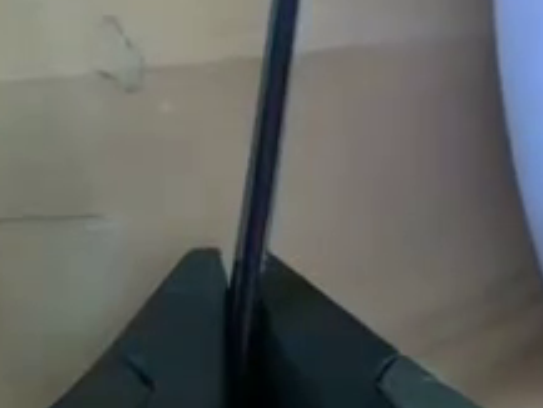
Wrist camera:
How far is the fork seen at (281,71) from the spot at pixel (3,141)? (in cm) A rough figure will do. Write numbers in words.

four centimetres

Does the fork seen at (281,71) lie beyond 30 centimetres of the camera?

no

Estimate the camera's range to the spot at pixel (511,294). (in cm) A rough figure will do. Write numbers in words.

sixteen centimetres

Which has the larger depth value, the spot at pixel (253,83) or the spot at pixel (3,141)?

the spot at pixel (253,83)

Estimate, in the real 3D scene, the distance from the spot at pixel (511,294) to the spot at pixel (506,136). (in cm) A rough figure will do. Write numbers in words.

three centimetres

is the spot at pixel (406,301) further away than 7 centimetres from cam

yes

What's farther from the viewpoint: the spot at pixel (141,88) or the spot at pixel (506,136)?

the spot at pixel (506,136)

Measure the straight-line distance from the spot at pixel (406,301) to the spot at pixel (71,96). (in cm) A rough figure will do. Write numbers in words.

seven centimetres

